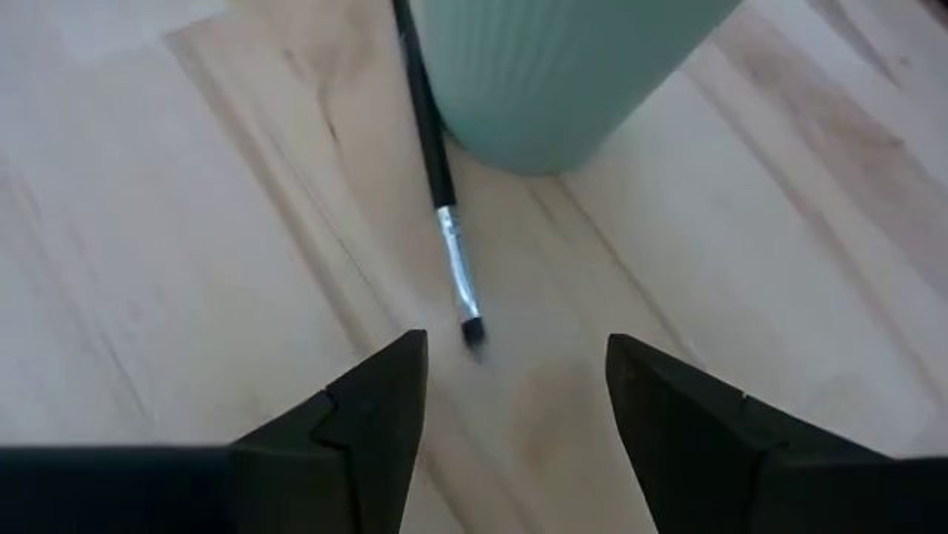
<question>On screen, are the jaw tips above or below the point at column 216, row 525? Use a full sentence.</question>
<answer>In the picture, the jaw tips are above the point at column 216, row 525.</answer>
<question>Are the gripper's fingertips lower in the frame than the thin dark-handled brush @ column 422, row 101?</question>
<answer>Yes.</answer>
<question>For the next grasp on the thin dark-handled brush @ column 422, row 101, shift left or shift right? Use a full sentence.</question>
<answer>The thin dark-handled brush @ column 422, row 101 lies to the gripper's left.</answer>
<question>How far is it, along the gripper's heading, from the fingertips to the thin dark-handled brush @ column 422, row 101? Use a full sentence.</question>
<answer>Counting only the direction the gripper points, the thin dark-handled brush @ column 422, row 101 is ahead of the jaw tips by 0.051 m.</answer>
